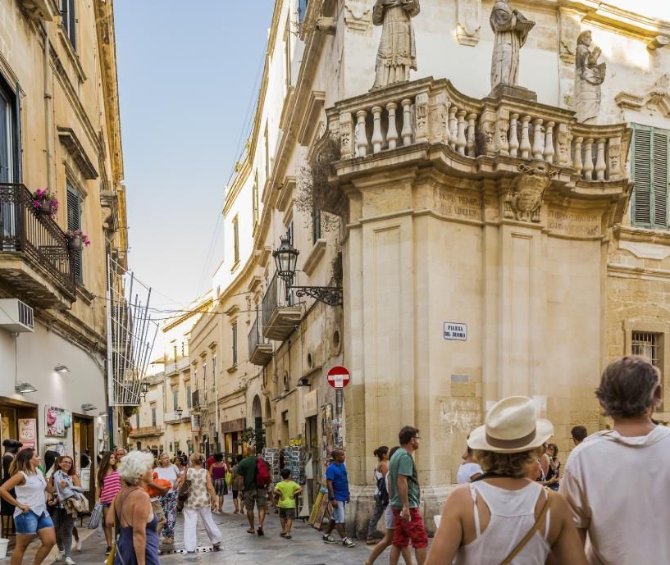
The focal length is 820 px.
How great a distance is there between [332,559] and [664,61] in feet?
42.2

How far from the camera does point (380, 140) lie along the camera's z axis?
1277 centimetres

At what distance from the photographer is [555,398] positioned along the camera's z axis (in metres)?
13.8

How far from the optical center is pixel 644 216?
16.9 m

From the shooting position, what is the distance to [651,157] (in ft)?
55.8

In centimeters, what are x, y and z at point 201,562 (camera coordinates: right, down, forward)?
(-181, 379, 1126)

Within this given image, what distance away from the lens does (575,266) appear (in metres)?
14.4

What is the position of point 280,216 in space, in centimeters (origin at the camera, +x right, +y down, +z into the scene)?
(-166, -202, 2535)

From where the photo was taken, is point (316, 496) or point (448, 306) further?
point (316, 496)

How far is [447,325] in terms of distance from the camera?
42.1 ft

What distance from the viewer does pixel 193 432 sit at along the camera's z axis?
49.9 metres

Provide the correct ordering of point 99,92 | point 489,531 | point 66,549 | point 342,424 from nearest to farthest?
point 489,531
point 66,549
point 342,424
point 99,92

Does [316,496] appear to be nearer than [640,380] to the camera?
No

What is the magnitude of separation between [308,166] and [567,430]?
7809 mm

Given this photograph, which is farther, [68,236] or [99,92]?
[99,92]

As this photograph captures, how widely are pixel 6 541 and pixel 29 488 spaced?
80.0 inches

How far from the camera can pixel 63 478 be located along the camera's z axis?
438 inches

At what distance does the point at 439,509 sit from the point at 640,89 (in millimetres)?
10317

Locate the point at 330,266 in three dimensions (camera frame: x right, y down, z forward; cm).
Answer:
(-8, -33, 1655)

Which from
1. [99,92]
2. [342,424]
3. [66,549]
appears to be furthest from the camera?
[99,92]

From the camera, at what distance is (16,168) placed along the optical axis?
13.1m

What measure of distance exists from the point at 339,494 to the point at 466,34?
8831mm

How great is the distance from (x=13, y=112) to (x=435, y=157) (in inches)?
271
